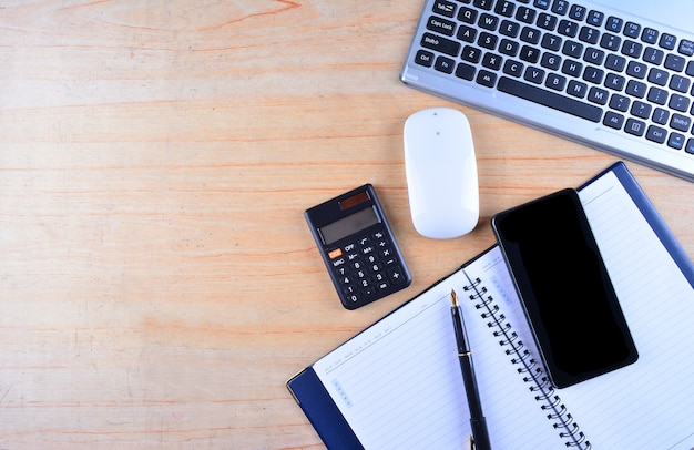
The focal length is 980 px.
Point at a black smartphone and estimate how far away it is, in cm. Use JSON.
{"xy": [565, 288], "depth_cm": 81.7}
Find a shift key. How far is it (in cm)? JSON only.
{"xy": [440, 44], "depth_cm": 83.1}
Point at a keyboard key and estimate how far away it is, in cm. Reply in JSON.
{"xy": [550, 99], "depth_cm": 82.7}
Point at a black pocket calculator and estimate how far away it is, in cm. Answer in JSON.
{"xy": [358, 247], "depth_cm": 83.6}
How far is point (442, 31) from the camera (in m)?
0.832
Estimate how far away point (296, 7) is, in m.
0.862
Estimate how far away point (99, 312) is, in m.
0.851
